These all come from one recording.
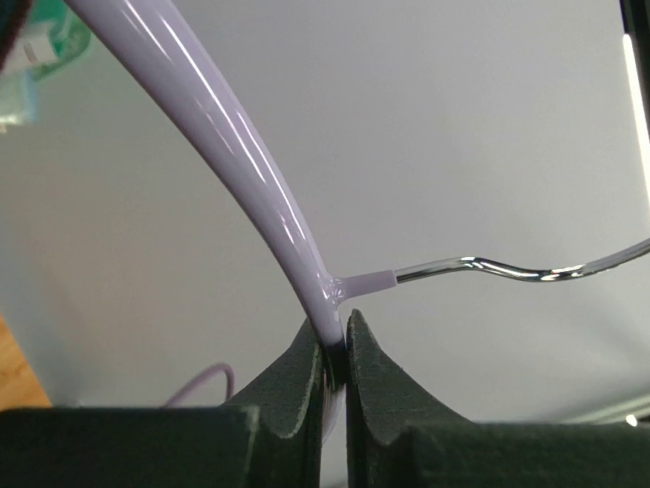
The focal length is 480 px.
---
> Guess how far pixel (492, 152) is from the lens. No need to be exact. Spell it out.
sixty-seven centimetres
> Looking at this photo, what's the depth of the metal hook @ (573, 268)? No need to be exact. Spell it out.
sixty-eight centimetres
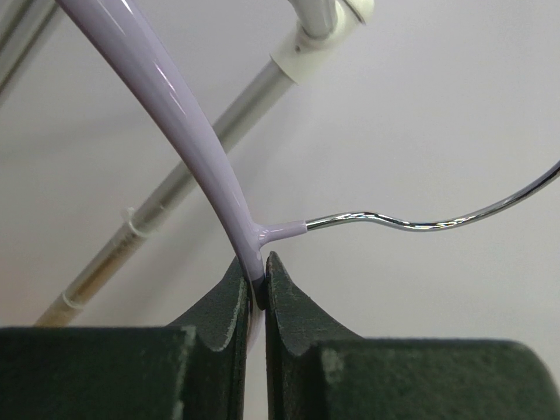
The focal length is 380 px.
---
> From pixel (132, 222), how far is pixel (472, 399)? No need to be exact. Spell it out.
twenty-eight centimetres
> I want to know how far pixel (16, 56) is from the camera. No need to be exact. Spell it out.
thirty-nine centimetres
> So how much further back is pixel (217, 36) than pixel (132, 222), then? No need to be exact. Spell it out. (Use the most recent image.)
nine centimetres
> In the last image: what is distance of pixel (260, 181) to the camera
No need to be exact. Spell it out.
forty centimetres
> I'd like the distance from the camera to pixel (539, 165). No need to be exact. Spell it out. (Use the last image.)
thirty-six centimetres
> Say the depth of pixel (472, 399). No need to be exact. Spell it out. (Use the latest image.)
three centimetres
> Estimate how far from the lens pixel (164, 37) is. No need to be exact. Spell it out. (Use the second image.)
thirty-eight centimetres
